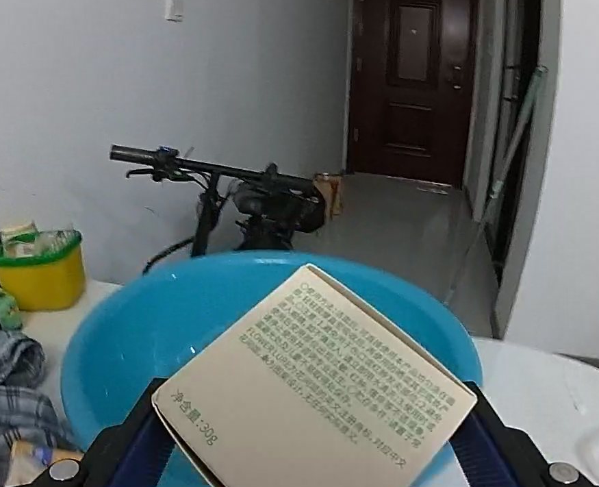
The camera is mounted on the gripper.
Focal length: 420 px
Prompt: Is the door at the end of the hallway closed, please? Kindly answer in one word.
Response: Yes

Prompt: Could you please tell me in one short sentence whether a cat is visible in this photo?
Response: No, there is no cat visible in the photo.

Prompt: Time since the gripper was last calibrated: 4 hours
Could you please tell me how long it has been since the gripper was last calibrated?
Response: 4 hours

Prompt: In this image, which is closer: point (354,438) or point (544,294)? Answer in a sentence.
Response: Between point (354,438) and point (544,294), the one more in the foreground is point (354,438).

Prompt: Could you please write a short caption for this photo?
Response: A gripper holds a small printed box over a blue basin, with a bicycle and a dark door in the background.

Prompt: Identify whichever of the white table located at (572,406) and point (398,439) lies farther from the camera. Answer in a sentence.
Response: Comparing point (398,439) and the white table located at (572,406), the more distant object is the white table located at (572,406).

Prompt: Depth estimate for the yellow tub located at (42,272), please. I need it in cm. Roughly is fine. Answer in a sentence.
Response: Along the camera's viewing axis, the yellow tub located at (42,272) is 50 centimetres out.

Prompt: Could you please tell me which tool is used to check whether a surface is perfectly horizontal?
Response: A spirit level

